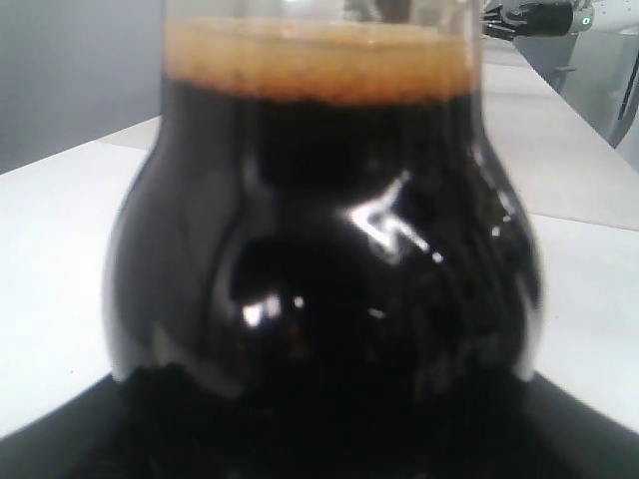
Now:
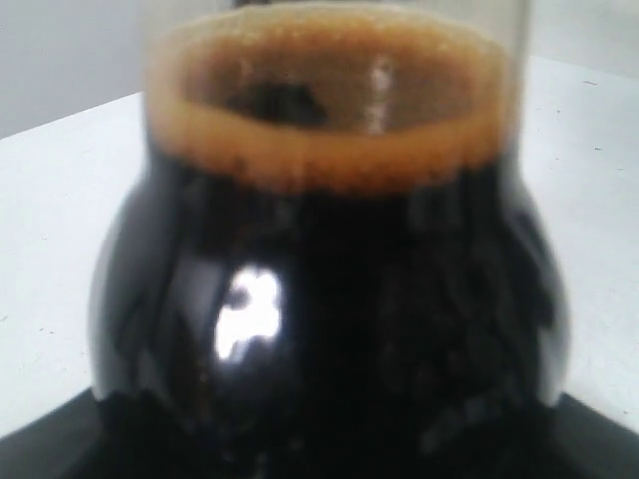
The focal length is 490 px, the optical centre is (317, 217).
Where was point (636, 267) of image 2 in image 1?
out of view
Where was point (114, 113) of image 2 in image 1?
out of view
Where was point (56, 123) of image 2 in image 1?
out of view
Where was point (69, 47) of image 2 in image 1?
out of view
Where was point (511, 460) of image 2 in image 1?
on the gripper
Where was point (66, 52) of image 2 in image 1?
out of view
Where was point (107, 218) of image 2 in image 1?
out of view
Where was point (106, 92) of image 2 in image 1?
out of view
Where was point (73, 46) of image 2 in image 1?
out of view
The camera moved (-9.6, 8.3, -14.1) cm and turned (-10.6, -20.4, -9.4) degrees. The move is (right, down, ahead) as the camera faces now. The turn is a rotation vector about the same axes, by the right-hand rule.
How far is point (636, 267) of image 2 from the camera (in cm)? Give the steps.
Same point in image 1: out of view, so can't triangulate
Estimated depth: about 31.2 cm
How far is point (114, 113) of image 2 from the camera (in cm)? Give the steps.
Same point in image 1: out of view, so can't triangulate
Estimated depth: about 48.2 cm
